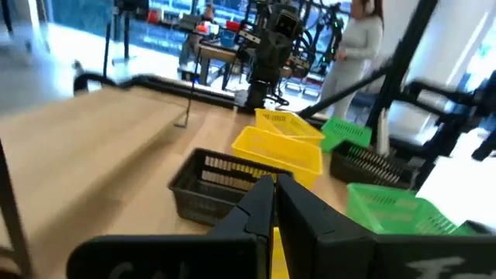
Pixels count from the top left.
The estimated depth of the green basket at (386, 209) from the camera is 41.4 cm.
Along where the gripper points, the separation between its tips and the yellow basket at (262, 146) is 37.1 cm.
Compared with the jaws, the green basket at (386, 209) is off to the right.
